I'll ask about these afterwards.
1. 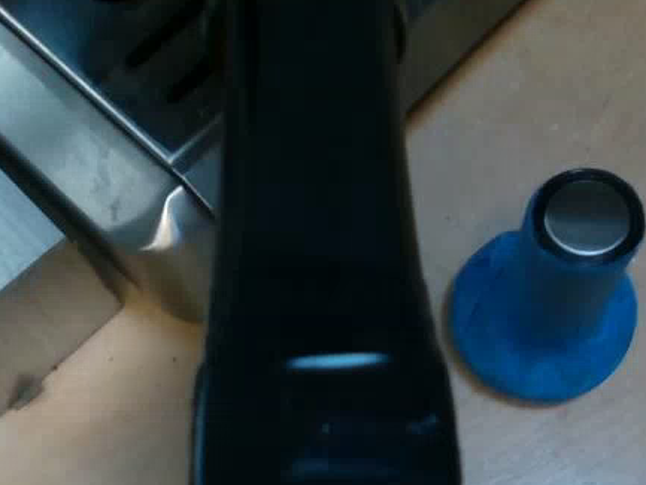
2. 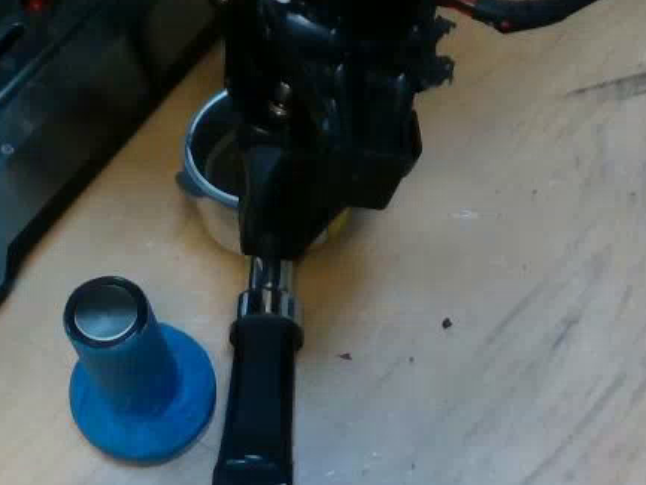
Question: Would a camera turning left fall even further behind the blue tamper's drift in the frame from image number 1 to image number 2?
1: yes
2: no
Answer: 2

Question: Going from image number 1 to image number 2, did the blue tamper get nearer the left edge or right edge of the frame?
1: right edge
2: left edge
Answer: 2

